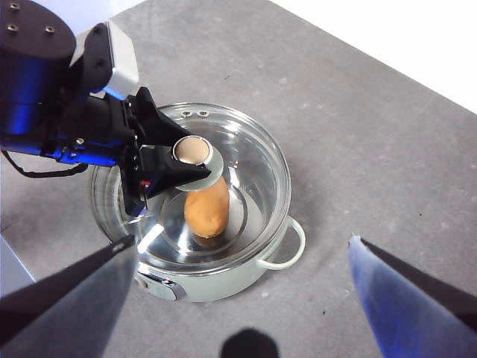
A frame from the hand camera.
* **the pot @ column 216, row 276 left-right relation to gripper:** left
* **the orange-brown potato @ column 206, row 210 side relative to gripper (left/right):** left
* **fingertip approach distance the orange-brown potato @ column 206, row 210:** 280 mm
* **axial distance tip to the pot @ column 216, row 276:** 193 mm
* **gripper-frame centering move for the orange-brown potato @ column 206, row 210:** left: 49 mm and down: 127 mm
